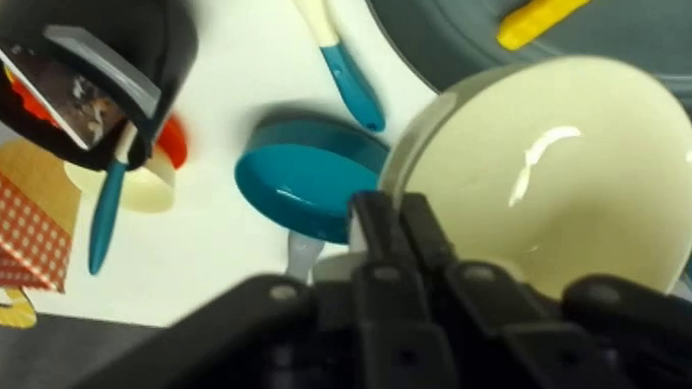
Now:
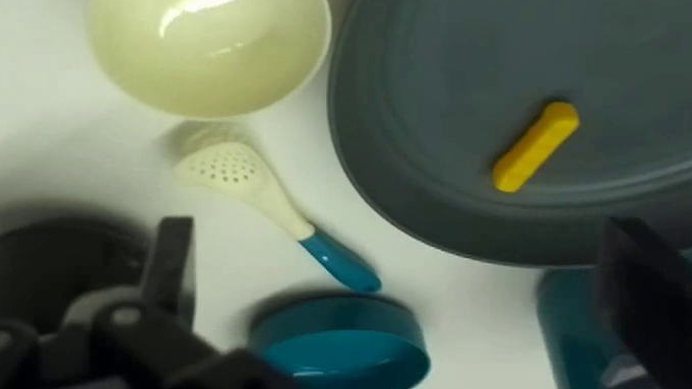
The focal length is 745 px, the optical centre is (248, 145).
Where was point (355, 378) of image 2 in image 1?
[330, 217]
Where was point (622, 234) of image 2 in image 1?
on the gripper
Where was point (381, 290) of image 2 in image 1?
[382, 132]
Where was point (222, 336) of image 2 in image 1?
[226, 126]
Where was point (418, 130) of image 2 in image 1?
out of view
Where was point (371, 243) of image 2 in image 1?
[387, 76]
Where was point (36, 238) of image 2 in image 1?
out of view
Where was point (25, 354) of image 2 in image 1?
on the gripper
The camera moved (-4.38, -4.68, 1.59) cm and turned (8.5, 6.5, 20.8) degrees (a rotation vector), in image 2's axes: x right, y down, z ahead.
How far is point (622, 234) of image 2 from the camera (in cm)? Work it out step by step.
Same point in image 1: it moves with the camera, so can't triangulate
Estimated depth: about 14.9 cm
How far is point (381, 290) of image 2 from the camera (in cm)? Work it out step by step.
Same point in image 1: (382, 132)
Lens distortion: small
Corrected for the turn = (382, 132) rotated by (-8.5, -6.5, -20.8) degrees = (305, 209)
Disparity in y = 209 - 290 = -81 px
Pixels from centre = 209 - 145 = 64 px
Depth = (focal length * move down - pixels from centre * move ahead) / disparity = (745 * (-4.68) - 64 * 1.59) / (-81) = (-3486.6 - 101.76) / (-81) = -3588.36 / (-81) = 44.3 cm
